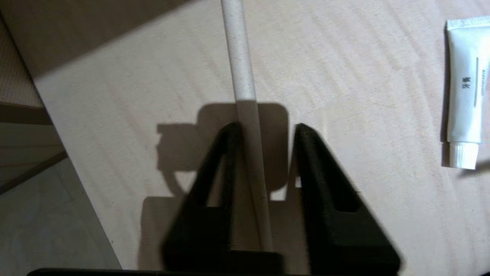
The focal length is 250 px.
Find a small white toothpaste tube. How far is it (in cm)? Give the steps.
Pixel: (465, 84)
Edges: (464, 168), (468, 18)
Apparent size = sqrt((468 - 464)**2 + (168 - 18)**2) = 150 px
Real size ~ 7.8 cm
Depth = focal length * real size / apparent size = 250 * 7.8 / 150 = 13.0 cm
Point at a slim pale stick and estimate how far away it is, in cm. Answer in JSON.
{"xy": [239, 57], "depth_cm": 13.6}
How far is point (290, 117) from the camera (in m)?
0.138
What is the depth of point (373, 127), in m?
0.137
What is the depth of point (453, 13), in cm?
12.8
